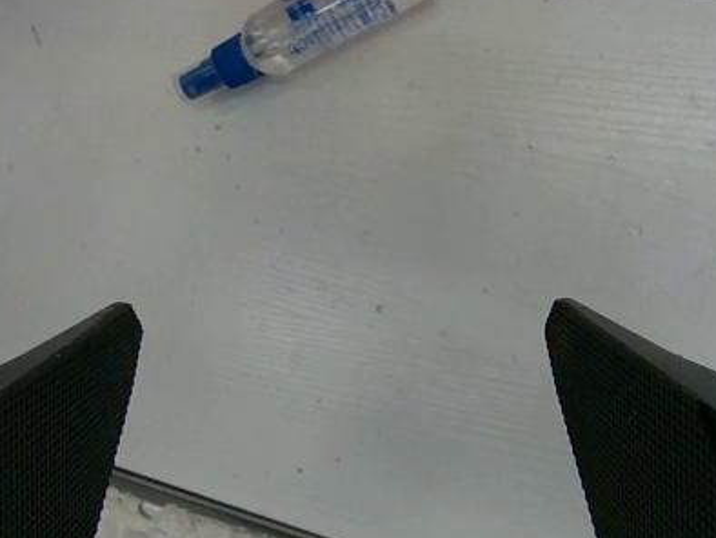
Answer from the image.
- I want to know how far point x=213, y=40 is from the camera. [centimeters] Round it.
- 36 centimeters.
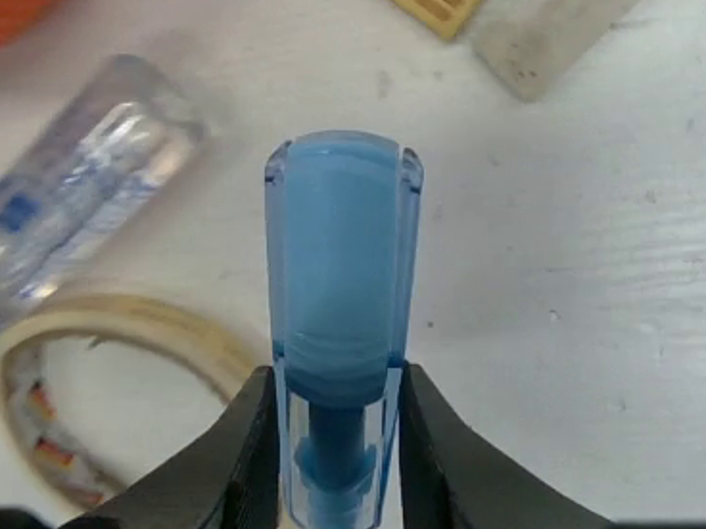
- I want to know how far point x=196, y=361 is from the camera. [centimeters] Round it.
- 21 centimeters.
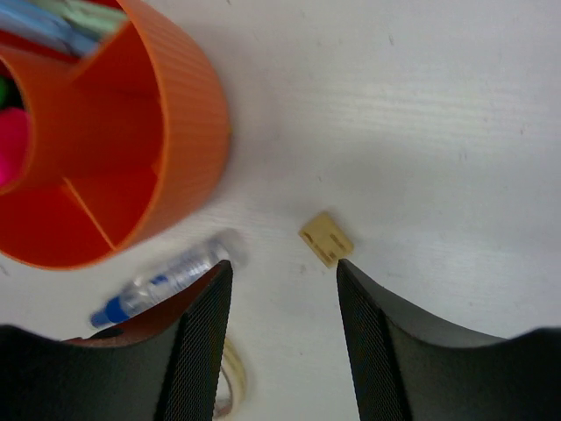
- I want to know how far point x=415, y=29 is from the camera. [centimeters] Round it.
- 20 centimeters.
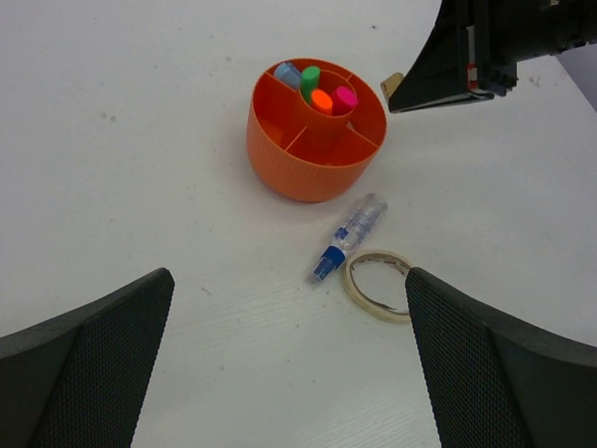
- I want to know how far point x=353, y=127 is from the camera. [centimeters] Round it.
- 47 centimeters.
